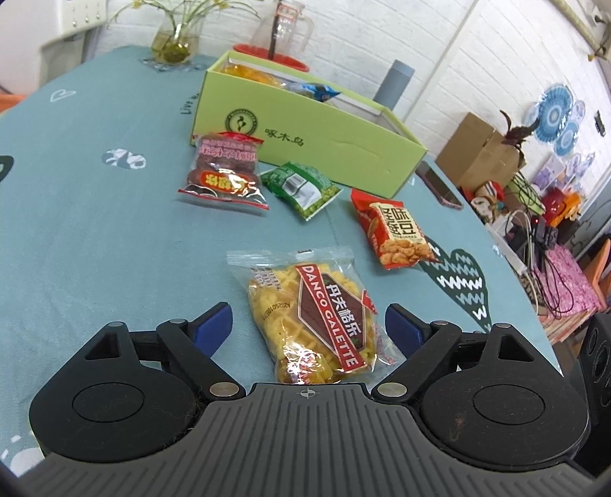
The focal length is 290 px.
**Question:** What's the 3D distance the spot at (179, 62) to the phone at (438, 187) in centimeters?
**Answer:** 61.8cm

**Question:** how far is it the green pea packet at (301, 187) to the grey bottle at (395, 82)
(Unit: centimeters)
**Answer:** 53.0cm

**Question:** Range to the open green box at (305, 129) in centimeters?
**Answer:** 30.5cm

